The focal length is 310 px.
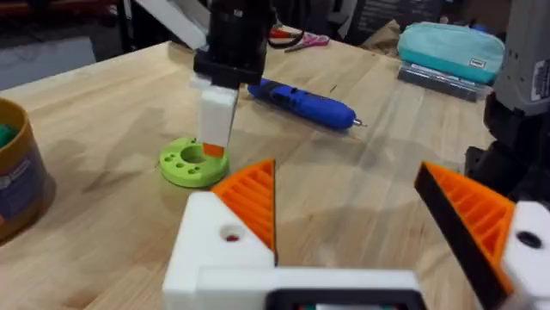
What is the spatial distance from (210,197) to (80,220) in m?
0.25

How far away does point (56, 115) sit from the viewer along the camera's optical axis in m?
0.47

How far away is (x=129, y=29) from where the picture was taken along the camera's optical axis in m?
2.65

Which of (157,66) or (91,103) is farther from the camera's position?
(157,66)

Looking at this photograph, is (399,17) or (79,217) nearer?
(79,217)

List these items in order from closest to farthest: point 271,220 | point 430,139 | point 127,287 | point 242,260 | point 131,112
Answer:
point 242,260, point 271,220, point 127,287, point 131,112, point 430,139

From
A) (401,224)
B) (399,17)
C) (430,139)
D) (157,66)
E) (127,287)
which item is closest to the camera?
(127,287)

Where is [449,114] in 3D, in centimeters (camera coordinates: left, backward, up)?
(-37.0, -65.6, 9.2)

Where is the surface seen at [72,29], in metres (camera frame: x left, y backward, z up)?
(0.866, -1.355, 0.555)

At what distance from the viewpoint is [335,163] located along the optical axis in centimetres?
46.9

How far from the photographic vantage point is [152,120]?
494 millimetres

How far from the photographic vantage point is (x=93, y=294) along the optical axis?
0.893 feet

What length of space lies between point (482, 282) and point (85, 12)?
66.52 inches

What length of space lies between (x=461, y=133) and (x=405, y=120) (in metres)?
0.11

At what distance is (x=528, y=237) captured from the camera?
14.0cm

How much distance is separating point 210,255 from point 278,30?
2.941ft

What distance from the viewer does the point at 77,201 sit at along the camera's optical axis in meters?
0.35

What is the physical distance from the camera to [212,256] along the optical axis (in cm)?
11.9

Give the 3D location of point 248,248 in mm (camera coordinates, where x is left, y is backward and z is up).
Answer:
(9, -123, -36)

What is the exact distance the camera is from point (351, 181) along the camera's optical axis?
0.44m

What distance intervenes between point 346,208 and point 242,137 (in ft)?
0.64

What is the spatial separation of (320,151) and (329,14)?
1.34 metres
